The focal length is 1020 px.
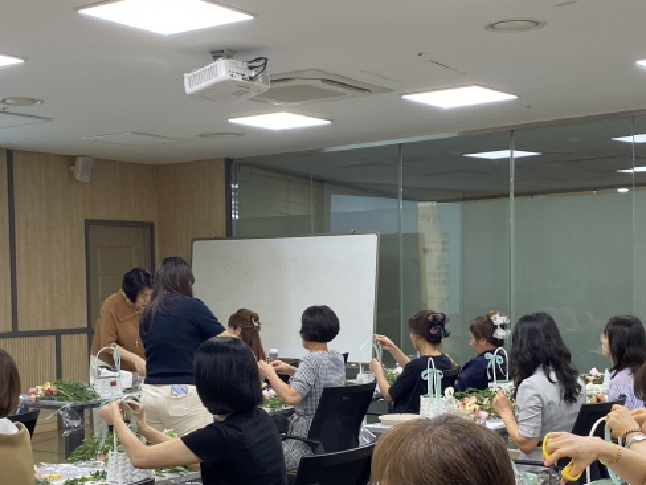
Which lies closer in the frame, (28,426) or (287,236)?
(28,426)

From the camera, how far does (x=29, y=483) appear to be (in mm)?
3011

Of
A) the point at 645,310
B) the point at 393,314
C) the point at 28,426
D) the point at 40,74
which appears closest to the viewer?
the point at 28,426

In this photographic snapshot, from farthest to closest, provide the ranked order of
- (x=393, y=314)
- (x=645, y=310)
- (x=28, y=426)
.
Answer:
(x=393, y=314) > (x=645, y=310) > (x=28, y=426)

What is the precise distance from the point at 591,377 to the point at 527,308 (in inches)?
83.2

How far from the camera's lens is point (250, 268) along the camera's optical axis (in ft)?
34.6

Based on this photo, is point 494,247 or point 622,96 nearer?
point 622,96

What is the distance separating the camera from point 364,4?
16.4 feet

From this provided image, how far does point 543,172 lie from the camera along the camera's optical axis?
8809mm

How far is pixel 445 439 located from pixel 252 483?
1.74m

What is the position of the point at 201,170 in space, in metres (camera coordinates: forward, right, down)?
(11.07, -1.30, -0.76)

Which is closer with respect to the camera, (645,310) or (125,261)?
(645,310)

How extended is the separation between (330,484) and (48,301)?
7588mm

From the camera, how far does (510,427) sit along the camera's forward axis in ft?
13.8

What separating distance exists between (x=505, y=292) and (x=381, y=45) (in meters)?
3.72

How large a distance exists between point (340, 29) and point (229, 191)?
5.54m

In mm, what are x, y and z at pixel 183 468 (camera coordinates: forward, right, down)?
(4039, -562, 908)

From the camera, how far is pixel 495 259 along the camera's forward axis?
29.8ft

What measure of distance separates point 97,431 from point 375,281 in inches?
192

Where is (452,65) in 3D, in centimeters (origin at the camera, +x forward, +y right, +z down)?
(641, 80, -108)

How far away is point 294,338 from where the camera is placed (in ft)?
33.5

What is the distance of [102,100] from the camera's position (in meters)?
7.41

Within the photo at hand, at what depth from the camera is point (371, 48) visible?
5.92m
